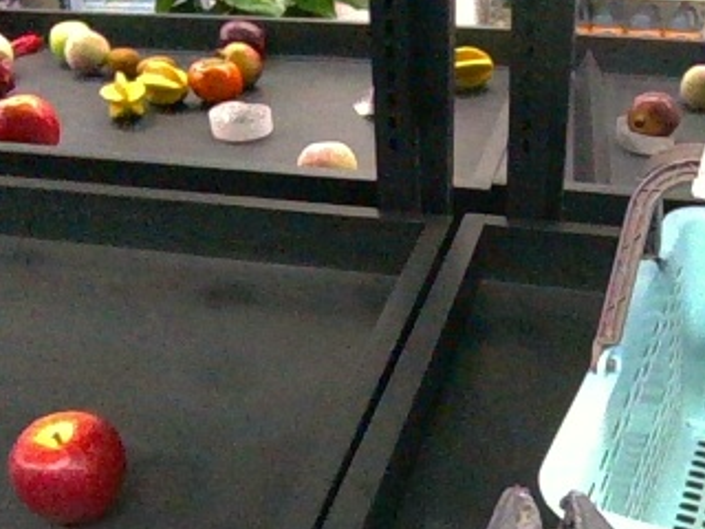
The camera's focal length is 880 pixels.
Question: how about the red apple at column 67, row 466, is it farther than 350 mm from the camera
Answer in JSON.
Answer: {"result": true}

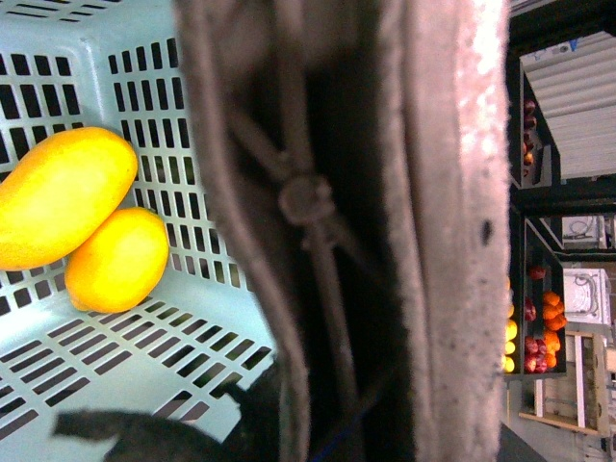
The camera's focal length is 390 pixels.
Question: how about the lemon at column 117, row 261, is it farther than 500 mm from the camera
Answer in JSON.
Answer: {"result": false}

